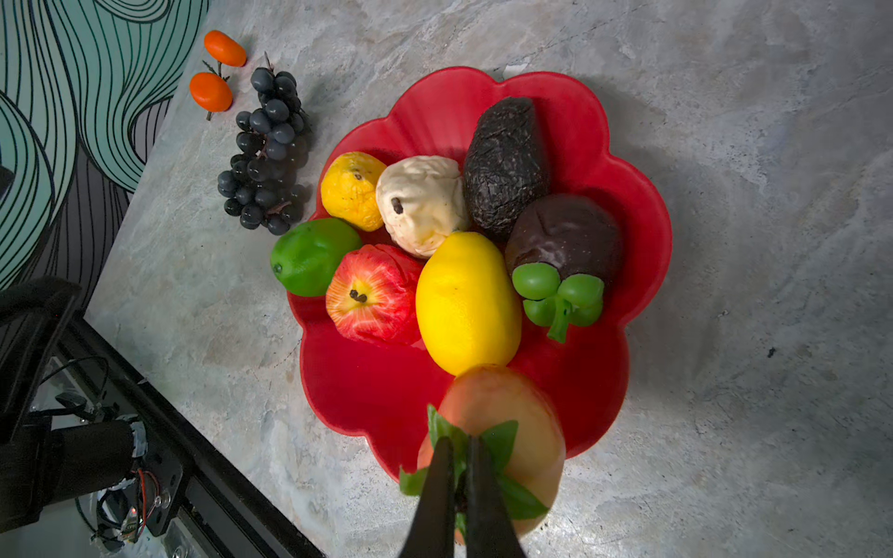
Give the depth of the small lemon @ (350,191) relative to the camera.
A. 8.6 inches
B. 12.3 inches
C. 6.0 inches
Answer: A.
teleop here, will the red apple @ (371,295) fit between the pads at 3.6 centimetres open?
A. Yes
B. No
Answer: B.
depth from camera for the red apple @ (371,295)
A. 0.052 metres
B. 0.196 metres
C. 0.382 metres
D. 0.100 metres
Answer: B.
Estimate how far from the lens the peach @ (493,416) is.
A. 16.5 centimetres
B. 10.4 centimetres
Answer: B.
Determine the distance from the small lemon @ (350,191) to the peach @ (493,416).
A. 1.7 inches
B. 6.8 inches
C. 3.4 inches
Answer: B.
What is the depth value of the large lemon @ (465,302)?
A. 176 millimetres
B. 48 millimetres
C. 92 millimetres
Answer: A.
